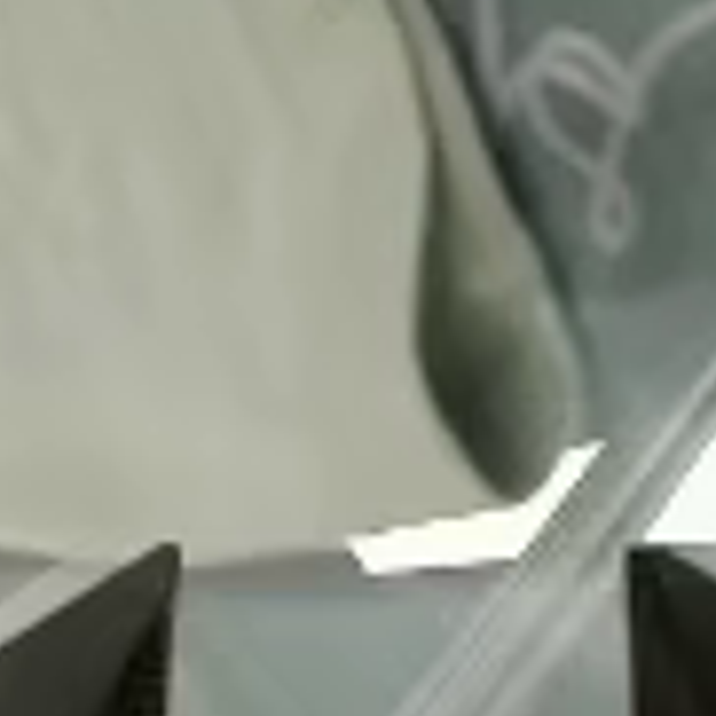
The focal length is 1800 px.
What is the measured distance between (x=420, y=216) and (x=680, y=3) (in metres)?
0.043

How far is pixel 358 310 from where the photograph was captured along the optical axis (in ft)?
0.674

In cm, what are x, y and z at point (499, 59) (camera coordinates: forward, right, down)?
(17.2, 1.4, -2.9)

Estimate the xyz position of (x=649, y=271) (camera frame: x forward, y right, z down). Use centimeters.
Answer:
(17.8, 2.9, -0.9)

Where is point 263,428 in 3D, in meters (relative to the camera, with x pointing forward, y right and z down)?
(0.230, -0.012, 0.009)

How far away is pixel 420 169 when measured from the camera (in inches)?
7.33

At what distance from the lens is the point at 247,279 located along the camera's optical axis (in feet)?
0.699

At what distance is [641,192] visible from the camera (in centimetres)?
17.3

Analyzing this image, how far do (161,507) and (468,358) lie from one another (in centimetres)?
7.2

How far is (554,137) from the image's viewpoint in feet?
0.572

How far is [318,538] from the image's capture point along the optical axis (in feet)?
0.773

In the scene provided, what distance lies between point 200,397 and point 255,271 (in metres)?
0.028

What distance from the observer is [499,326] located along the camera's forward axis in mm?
194

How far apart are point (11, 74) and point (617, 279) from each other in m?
0.079

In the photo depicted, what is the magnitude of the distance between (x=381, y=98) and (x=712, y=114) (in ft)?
0.119

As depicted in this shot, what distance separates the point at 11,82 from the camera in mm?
215

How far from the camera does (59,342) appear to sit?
0.800 ft

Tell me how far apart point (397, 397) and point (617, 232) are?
44mm
